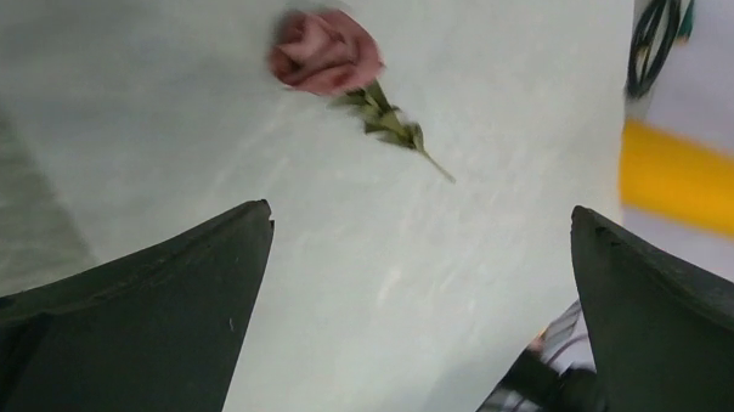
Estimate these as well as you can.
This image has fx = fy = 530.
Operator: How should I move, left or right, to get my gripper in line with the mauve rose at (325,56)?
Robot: left
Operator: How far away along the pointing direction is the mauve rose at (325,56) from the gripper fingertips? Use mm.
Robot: 111
